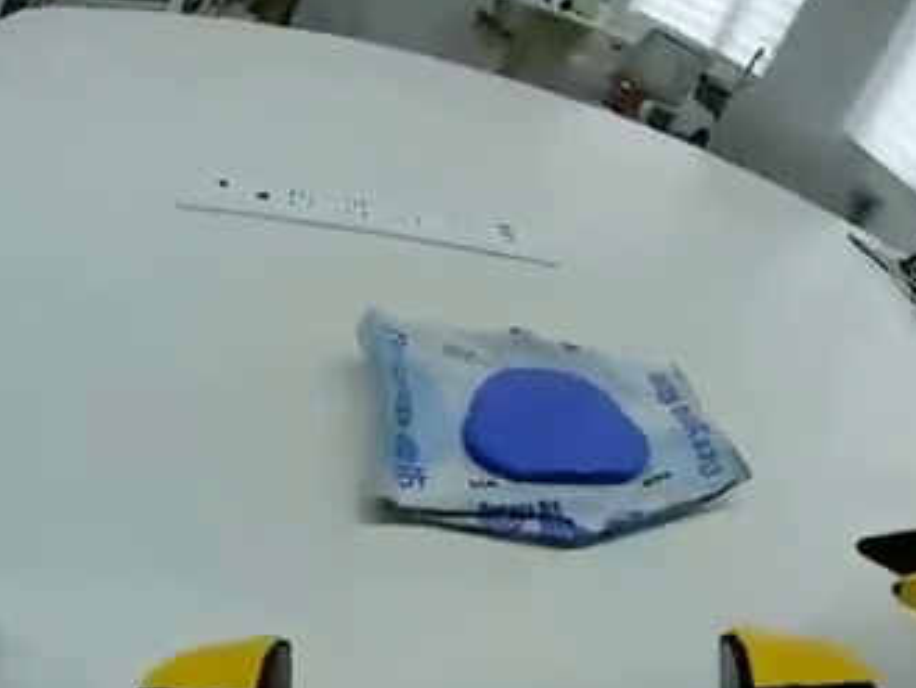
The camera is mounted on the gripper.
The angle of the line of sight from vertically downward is 53°.
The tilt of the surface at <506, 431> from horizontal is 4°.
